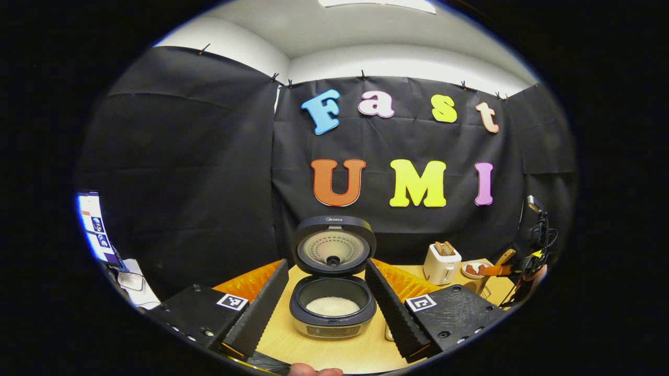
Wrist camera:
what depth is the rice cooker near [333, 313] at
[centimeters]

Approx. 35.9 centimeters.

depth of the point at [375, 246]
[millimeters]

Approx. 383 millimeters.

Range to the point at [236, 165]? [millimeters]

Approx. 759 millimeters.

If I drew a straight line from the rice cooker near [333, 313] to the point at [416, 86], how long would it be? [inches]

Approx. 53.6 inches.

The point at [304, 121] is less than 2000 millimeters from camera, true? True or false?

True.

